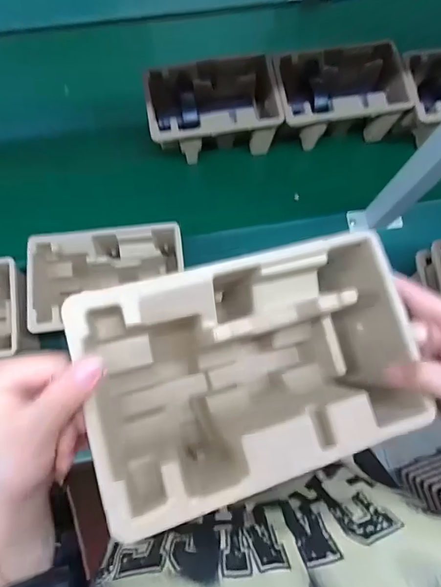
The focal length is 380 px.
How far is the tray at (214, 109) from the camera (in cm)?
69.2
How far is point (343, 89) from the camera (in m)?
0.648
